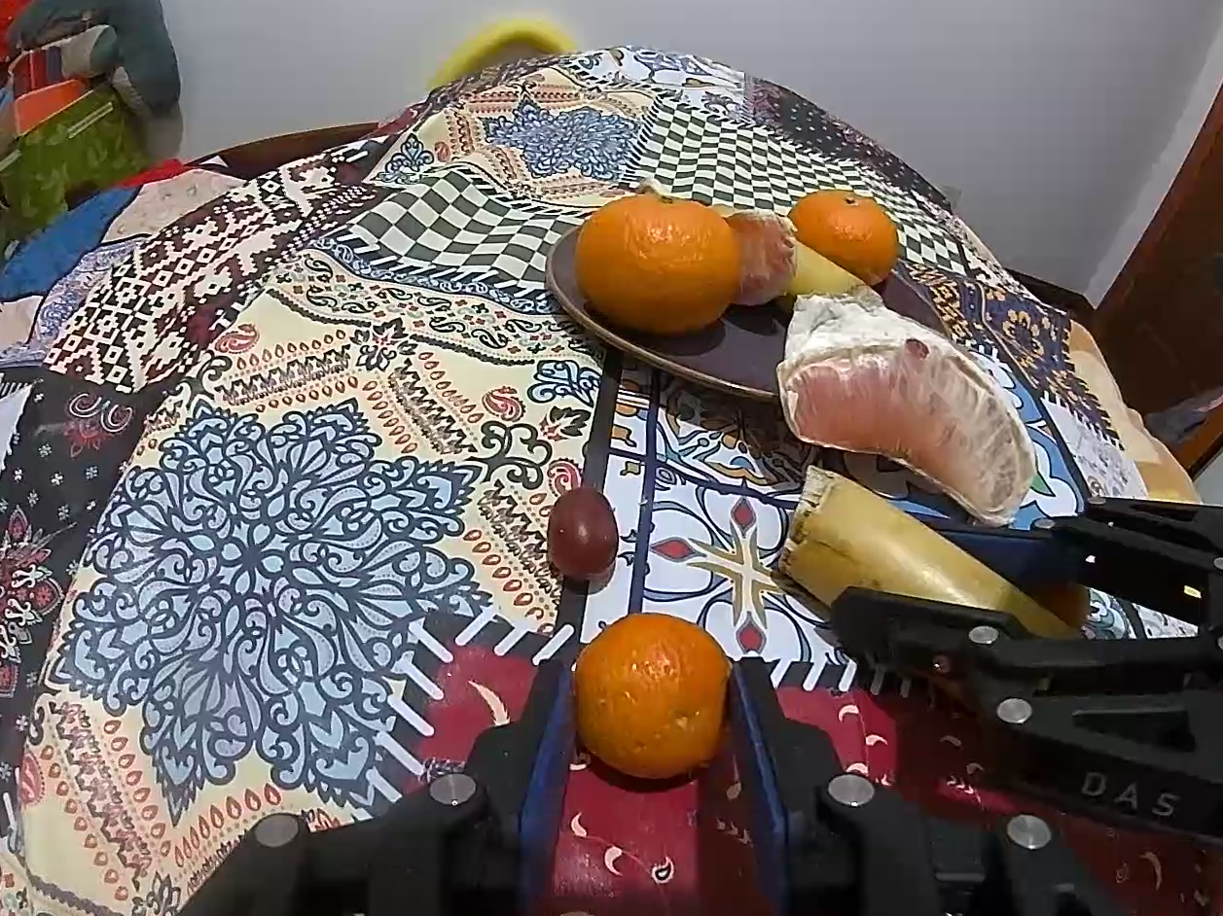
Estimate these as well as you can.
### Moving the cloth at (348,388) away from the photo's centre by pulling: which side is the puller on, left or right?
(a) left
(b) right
a

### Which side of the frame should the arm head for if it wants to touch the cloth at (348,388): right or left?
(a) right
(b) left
b

